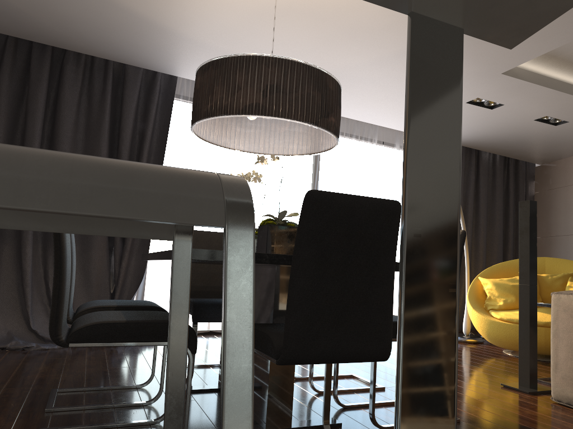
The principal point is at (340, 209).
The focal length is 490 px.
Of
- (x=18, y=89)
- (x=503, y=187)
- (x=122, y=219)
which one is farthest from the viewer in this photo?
(x=503, y=187)

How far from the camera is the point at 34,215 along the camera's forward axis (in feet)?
2.26

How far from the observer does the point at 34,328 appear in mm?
4007

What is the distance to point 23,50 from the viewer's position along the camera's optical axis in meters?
4.31

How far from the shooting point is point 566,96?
4.74 m

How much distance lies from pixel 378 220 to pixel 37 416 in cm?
179

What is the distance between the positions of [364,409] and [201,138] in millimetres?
1725

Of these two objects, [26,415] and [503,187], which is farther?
[503,187]

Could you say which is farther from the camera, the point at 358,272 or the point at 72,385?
the point at 72,385

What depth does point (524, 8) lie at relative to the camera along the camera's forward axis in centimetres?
47

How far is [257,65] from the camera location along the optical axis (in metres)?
2.34

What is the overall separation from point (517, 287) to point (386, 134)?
8.86 ft

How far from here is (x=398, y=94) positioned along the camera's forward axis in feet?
16.1

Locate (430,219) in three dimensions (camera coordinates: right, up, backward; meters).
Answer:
(0.09, -0.01, -0.47)

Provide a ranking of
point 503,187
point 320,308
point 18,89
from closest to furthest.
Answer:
point 320,308 → point 18,89 → point 503,187

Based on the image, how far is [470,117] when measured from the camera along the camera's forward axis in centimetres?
546

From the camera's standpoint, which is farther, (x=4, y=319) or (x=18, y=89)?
(x=18, y=89)

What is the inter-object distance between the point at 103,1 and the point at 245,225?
11.9 ft

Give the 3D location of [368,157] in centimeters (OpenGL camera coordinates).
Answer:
(36, 68, -642)

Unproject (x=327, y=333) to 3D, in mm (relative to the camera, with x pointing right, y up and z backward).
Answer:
(-45, -406, -1608)

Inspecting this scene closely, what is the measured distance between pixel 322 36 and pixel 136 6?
1.33 meters

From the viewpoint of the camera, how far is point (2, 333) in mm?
3865

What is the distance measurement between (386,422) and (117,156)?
3.58 m
